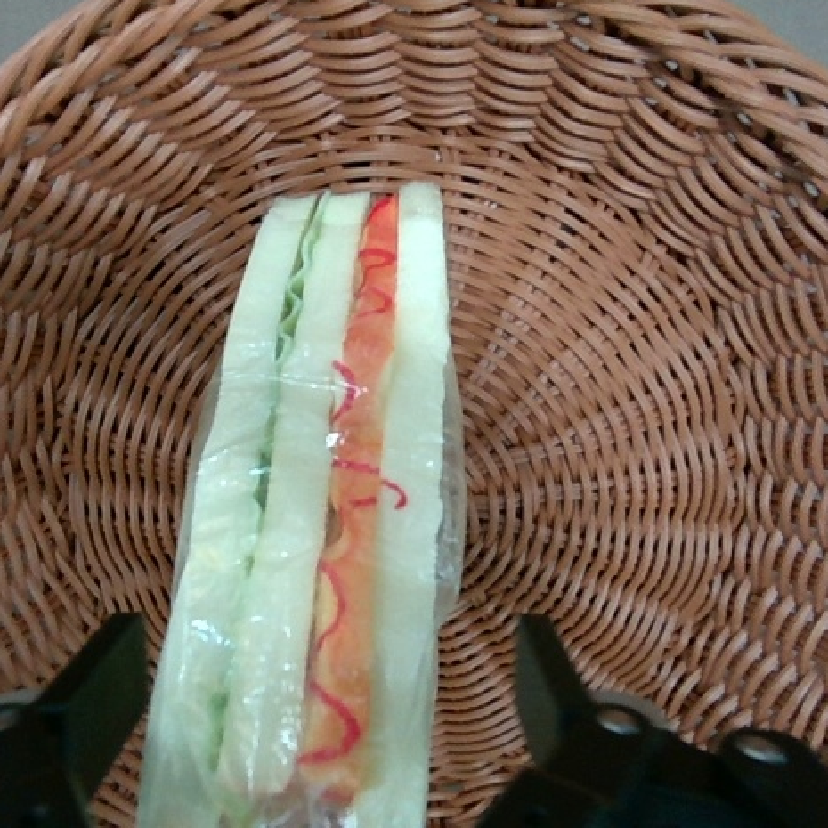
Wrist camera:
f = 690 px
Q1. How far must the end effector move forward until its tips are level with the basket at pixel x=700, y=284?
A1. 5.1 cm

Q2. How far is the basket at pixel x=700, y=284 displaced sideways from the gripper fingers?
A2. 10.4 cm right

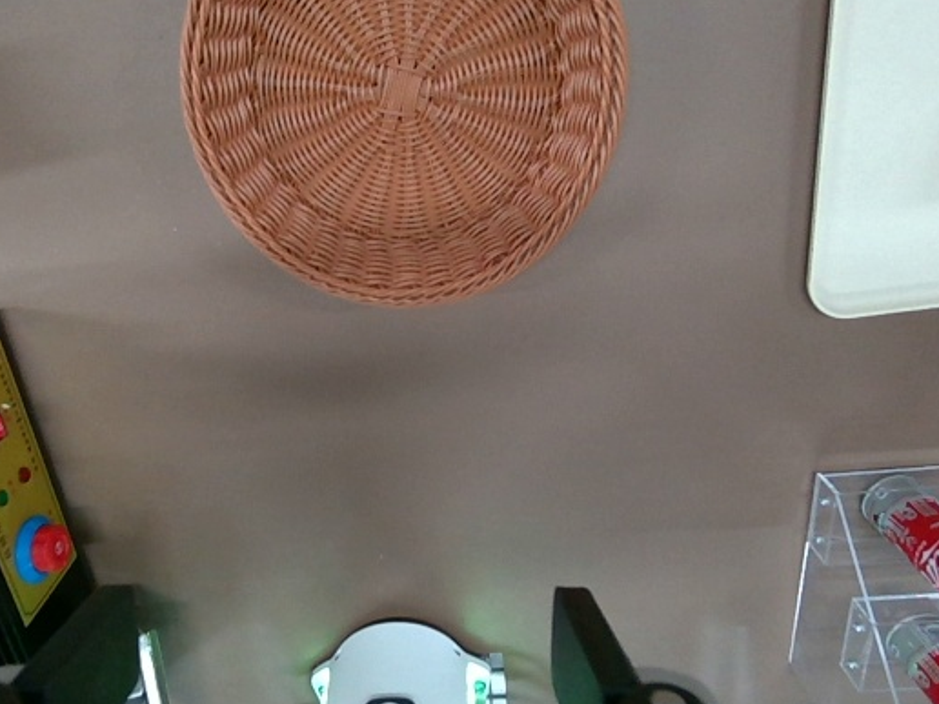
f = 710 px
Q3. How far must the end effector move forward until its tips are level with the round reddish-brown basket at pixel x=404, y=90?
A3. 37.5 cm

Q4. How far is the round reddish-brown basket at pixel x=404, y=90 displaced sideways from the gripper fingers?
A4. 1.5 cm right

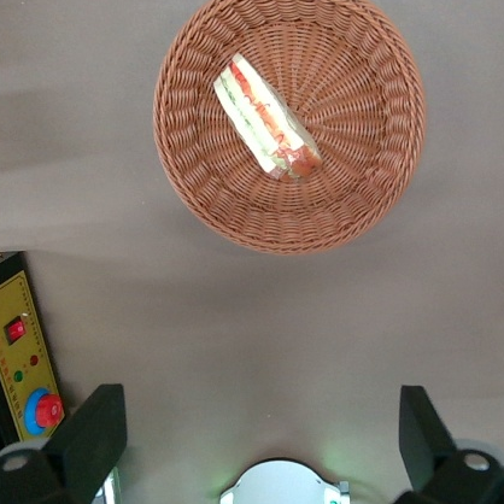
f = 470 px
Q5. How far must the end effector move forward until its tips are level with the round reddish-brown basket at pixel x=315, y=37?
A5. 39.2 cm

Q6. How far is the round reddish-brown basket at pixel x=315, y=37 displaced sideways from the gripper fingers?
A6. 3.0 cm right

